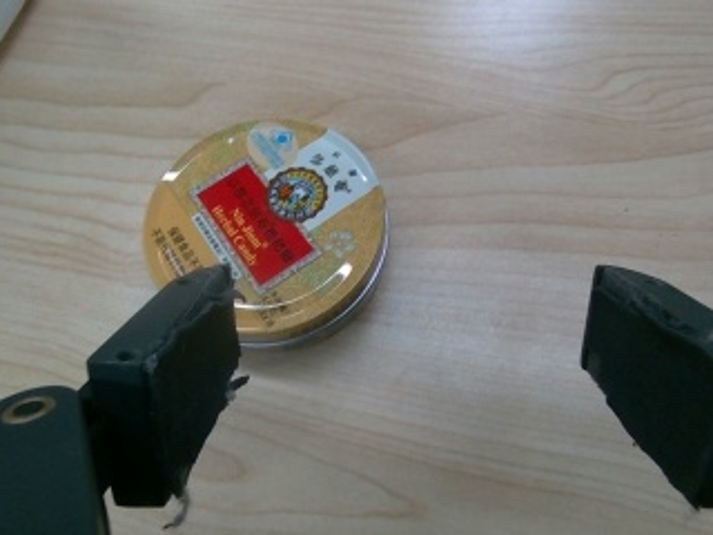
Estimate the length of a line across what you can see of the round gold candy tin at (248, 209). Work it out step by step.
True span ≈ 7.0 cm
Opposite edges: (178, 160), (368, 293)
Span in pixels = √((368 − 178)² + (293 − 160)²) = 232 px
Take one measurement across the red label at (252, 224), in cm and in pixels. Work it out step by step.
True span ≈ 1.4 cm
Opposite edges: (228, 242), (270, 212)
Span in pixels = √((270 − 228)² + (242 − 212)²) = 52 px
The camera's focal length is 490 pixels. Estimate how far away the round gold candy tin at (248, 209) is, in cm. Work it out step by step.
Distance from the camera = focal length × true span / span in pixels = 490 × 7.0 / 232 = 14.8 cm
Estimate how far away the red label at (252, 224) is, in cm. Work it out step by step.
Distance from the camera = focal length × true span / span in pixels = 490 × 1.4 / 52 = 13.2 cm
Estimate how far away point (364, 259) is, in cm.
13.1
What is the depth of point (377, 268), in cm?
13.8
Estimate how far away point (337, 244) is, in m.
0.13
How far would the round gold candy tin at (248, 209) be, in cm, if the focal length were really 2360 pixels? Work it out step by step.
Distance from the camera = focal length × true span / span in pixels = 2360 × 7.0 / 232 = 71.2 cm
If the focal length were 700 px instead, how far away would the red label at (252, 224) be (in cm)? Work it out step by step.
Distance from the camera = focal length × true span / span in pixels = 700 × 1.4 / 52 = 18.8 cm
